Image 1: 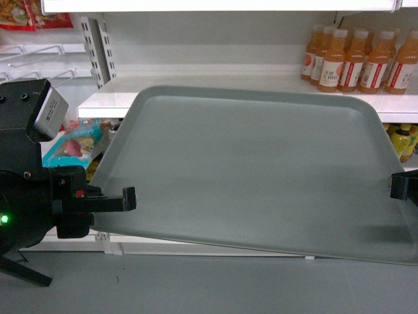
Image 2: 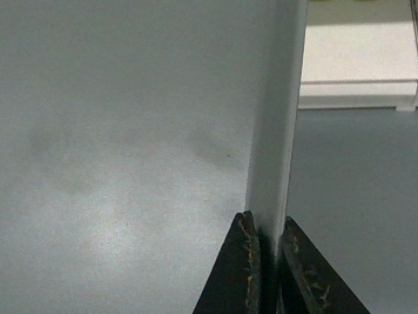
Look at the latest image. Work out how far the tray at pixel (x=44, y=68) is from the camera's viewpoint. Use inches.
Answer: ~4.9 in.
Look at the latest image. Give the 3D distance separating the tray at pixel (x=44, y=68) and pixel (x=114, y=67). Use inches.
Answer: ~0.8 in.
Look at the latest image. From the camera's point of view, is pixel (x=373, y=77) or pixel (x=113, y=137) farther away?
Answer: Pixel (x=373, y=77).
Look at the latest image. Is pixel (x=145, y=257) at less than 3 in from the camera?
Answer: Nope.
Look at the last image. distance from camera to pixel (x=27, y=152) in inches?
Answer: ~4.7 in.
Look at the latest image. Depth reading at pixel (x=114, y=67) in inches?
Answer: ~4.8 in.
